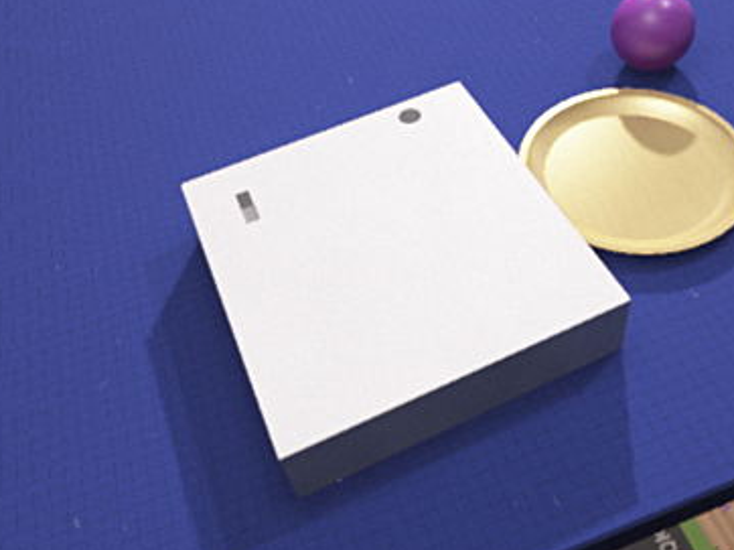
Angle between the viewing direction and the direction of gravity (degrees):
38
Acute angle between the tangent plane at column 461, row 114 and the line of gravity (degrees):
90
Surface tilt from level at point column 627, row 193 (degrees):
0
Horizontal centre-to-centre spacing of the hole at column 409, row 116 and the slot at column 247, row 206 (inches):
5
